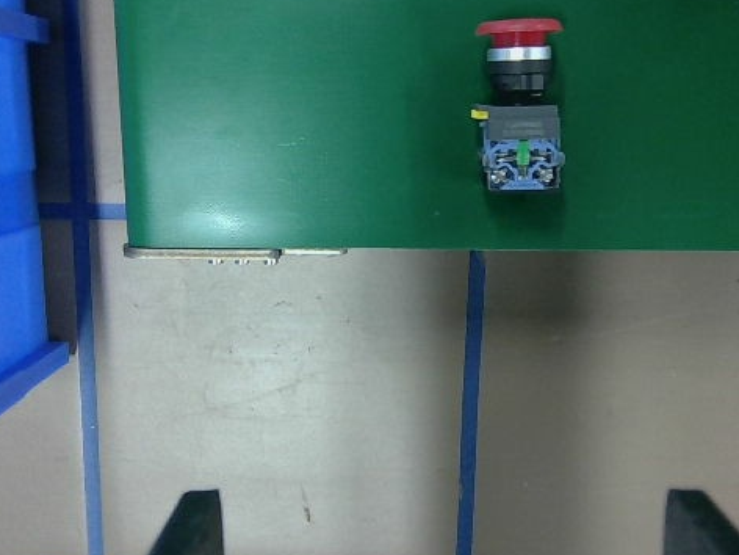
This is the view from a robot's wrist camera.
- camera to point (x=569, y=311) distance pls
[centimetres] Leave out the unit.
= 44.1
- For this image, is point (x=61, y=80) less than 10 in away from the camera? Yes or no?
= No
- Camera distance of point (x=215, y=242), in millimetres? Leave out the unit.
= 368
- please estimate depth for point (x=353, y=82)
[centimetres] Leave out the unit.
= 35.0
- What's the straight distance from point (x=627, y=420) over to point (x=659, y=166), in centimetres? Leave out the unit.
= 17.8
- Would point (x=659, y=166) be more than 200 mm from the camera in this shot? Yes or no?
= Yes
